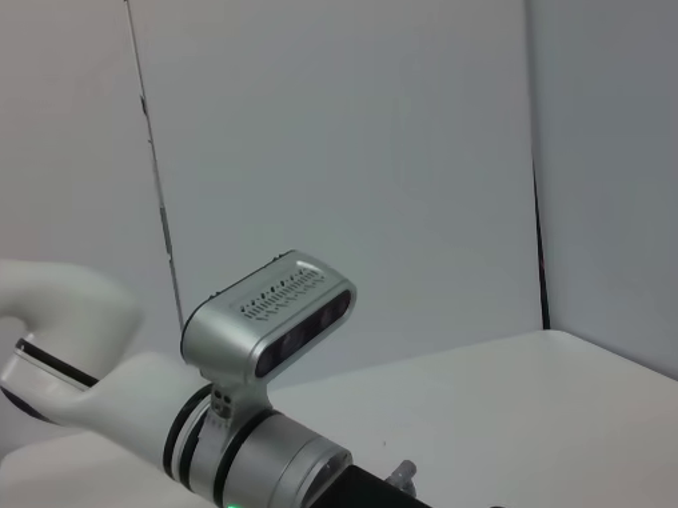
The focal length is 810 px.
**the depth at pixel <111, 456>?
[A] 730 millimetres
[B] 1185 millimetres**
[A] 730 millimetres

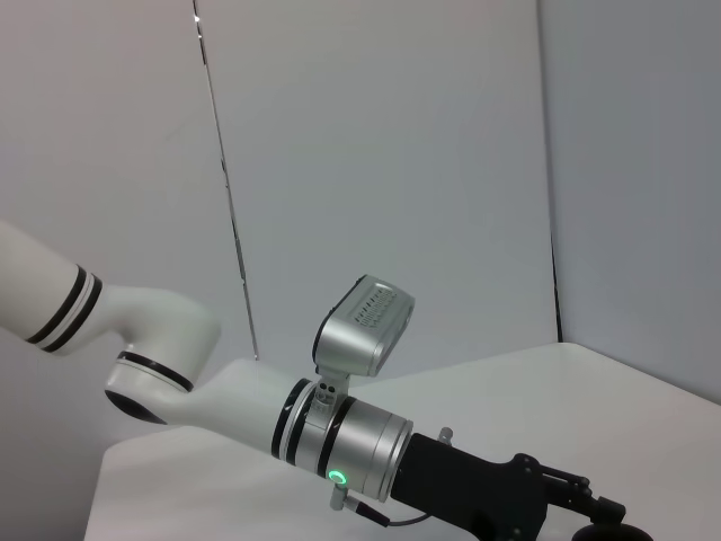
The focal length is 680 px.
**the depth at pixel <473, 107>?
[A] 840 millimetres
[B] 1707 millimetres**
[A] 840 millimetres

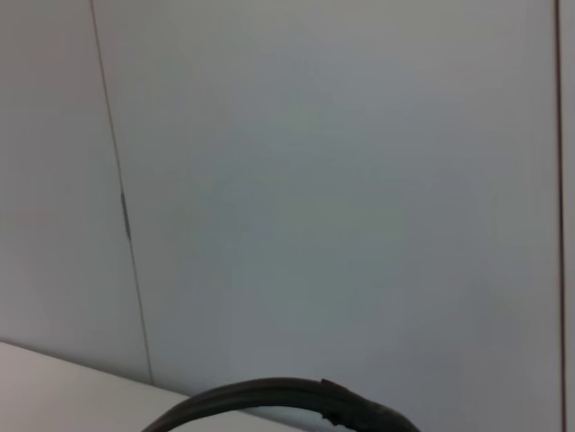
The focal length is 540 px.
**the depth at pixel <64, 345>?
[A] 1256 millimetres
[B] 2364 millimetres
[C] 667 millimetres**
[C] 667 millimetres

